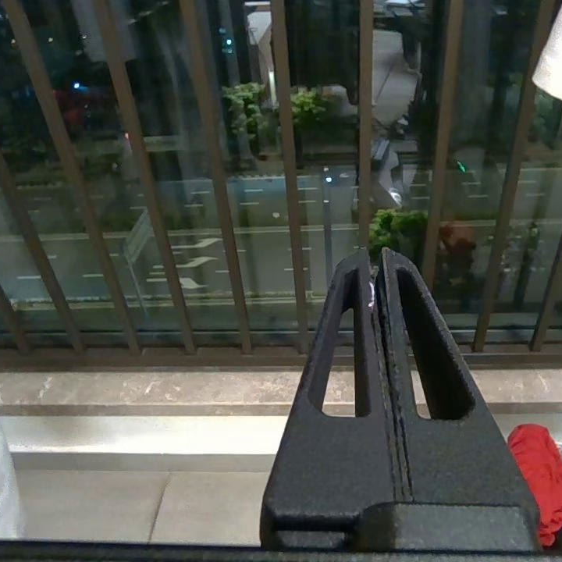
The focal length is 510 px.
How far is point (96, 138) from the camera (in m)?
0.934
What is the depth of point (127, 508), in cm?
118.0
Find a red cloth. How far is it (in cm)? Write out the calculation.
Pixel: (534, 449)
Edge pixels: (527, 424), (561, 527)
Apparent size = sqrt((561 - 527)^2 + (527 - 424)^2) = 108 px
Real size: about 16.9 cm
Depth = focal length * real size / apparent size = 510 * 16.9 / 108 = 79.8 cm
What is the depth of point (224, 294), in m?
1.140
